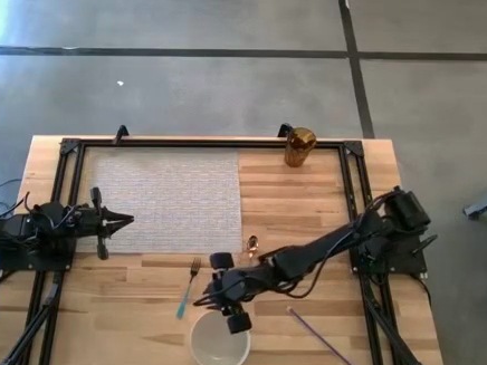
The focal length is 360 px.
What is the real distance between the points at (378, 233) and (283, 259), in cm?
18.7
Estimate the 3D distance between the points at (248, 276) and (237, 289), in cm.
3.8
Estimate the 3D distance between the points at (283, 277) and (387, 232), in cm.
21.5
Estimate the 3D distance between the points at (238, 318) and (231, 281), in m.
0.13
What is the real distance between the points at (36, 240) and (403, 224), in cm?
80.4
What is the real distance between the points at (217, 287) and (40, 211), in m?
0.43
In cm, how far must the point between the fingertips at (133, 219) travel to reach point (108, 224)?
6.8
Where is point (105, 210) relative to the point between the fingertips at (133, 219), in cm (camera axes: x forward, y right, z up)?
-3.4, -6.4, 2.4
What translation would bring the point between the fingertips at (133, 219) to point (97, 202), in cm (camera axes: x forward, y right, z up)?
-0.7, -9.1, 4.4
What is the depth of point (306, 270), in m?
0.71
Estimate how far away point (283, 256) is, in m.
0.74
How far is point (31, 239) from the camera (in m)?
0.84
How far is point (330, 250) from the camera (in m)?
0.69
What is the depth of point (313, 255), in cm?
71.2
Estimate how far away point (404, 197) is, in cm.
68.1
